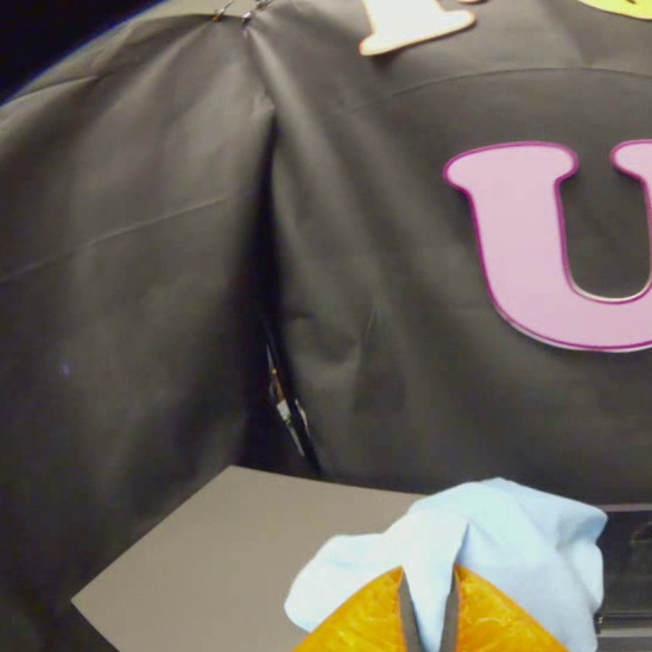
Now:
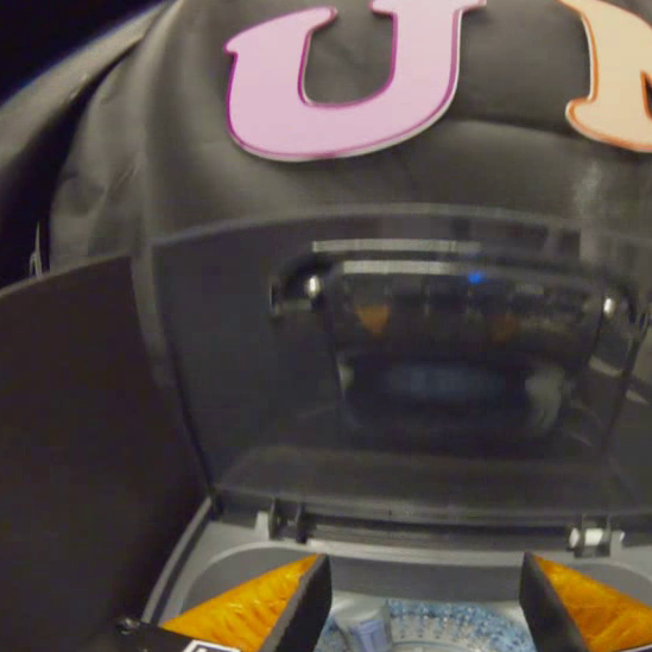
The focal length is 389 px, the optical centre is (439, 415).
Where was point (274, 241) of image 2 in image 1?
[637, 502]
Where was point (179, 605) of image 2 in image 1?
out of view
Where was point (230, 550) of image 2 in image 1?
hidden
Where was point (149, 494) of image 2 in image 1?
hidden
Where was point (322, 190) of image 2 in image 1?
[594, 377]
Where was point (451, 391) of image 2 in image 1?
out of view
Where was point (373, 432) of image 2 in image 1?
out of view
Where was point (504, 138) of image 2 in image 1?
out of view
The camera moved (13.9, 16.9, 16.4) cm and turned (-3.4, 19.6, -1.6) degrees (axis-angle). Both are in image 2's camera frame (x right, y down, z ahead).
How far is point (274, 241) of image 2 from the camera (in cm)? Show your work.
Same point in image 1: (637, 502)
Lens distortion: too large to triangulate
Estimated depth ≈ 16.6 cm
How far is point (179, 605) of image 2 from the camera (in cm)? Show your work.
Same point in image 1: out of view, so can't triangulate
Estimated depth ≈ 18.2 cm
